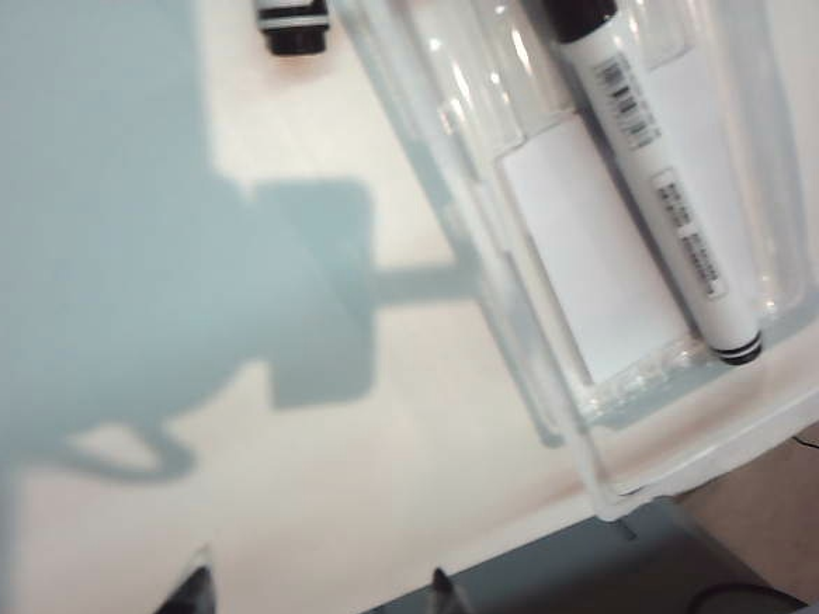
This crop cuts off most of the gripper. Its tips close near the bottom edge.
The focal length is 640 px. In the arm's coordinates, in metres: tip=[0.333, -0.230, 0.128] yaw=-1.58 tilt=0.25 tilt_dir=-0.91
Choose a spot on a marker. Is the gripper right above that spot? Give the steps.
Marker: at (586, 24)
Spot straight below the gripper: (287, 362)
Error right in the picture: about 0.067 m
Error up in the picture: about 0.087 m
Picture right, in the arm's axes = (cos(yaw), sin(yaw)) = (cos(-1.58), sin(-1.58)) = (-0.009, -1.000)
Picture up, in the arm's axes = (-sin(yaw), cos(yaw)) = (1.000, -0.009)
Move = error right * picture right + error up * picture up = 0.067 * (-0.009, -1.000) + 0.087 * (1.000, -0.009) = (0.086, -0.068) m
New position = tip + move = (0.333, -0.230) + (0.086, -0.068) = (0.419, -0.298) m
Length of the move = sqrt(0.086^2 + (-0.068)^2) = 0.110 m
Lined up (within 0.02 m)? 0.110 >= 0.02, so no
